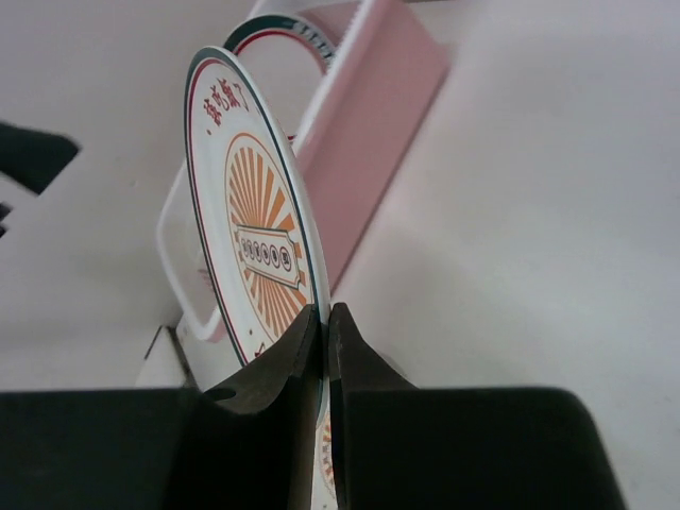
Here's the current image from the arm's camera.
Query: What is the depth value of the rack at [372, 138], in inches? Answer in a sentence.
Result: The z-distance from the camera to the rack at [372, 138] is 17.9 inches.
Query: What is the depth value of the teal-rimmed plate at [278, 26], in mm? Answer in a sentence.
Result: Relative to the camera, the teal-rimmed plate at [278, 26] sits at a depth of 535 millimeters.
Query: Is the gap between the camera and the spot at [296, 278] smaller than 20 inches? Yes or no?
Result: Yes
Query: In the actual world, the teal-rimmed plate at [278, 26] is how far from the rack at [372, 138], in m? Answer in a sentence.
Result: The estimated distance from the rack at [372, 138] to the teal-rimmed plate at [278, 26] is 0.218 meters.
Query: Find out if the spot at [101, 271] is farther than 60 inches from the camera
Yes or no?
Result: No
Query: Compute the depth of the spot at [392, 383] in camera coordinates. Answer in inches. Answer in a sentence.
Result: Relative to the camera, the spot at [392, 383] sits at a depth of 3.1 inches.
